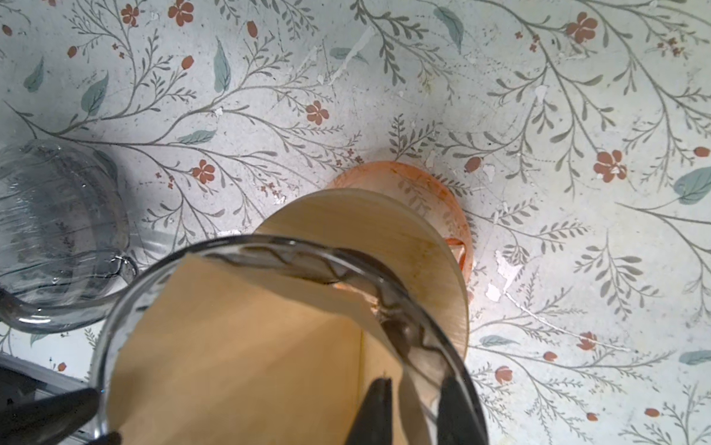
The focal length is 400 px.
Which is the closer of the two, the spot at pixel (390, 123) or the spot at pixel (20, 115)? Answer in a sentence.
It looks like the spot at pixel (390, 123) is nearer.

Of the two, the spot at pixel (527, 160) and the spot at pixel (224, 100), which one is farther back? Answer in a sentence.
The spot at pixel (224, 100) is the more distant one.

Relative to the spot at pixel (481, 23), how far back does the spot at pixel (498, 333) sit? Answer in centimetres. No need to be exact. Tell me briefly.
5 centimetres behind.

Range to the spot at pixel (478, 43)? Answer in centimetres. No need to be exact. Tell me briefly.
21 centimetres from the camera.

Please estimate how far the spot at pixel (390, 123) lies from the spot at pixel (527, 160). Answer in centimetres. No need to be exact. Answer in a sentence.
I get 9 centimetres.

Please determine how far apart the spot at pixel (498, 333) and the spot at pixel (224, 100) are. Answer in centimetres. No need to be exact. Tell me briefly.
Around 23 centimetres, point to point.

